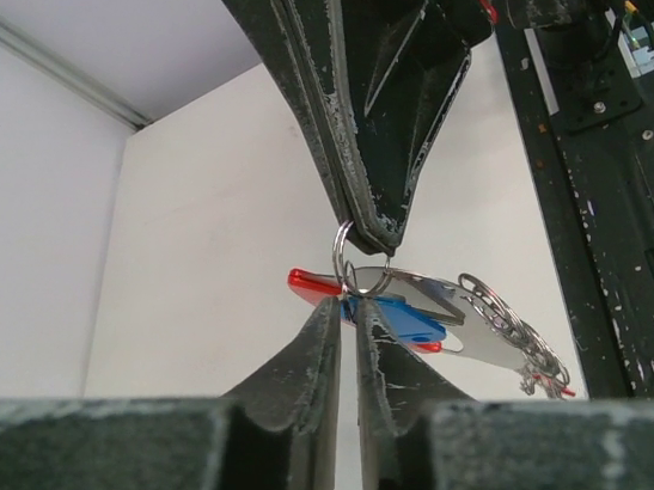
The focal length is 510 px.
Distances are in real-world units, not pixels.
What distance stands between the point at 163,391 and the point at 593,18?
672 mm

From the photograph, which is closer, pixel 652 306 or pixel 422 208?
pixel 652 306

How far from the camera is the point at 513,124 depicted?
550mm

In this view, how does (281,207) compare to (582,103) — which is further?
(281,207)

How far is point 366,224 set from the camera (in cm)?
13.8

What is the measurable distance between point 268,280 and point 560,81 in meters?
0.413

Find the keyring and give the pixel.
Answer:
(513, 332)

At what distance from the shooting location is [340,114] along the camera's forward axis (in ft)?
0.457

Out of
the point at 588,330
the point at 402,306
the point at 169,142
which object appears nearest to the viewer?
the point at 402,306

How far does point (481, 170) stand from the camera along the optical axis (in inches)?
21.76

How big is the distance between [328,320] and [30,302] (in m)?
0.797

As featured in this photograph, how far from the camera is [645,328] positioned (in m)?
0.406

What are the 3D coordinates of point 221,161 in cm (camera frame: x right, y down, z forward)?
(-16.5, -13.1, 82.0)

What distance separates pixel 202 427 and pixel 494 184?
21.31 inches

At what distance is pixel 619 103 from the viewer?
0.480 m

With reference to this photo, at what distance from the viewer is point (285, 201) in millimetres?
709

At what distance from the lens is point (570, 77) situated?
518 millimetres

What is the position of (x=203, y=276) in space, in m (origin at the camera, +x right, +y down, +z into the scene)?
(-0.175, 0.045, 0.744)
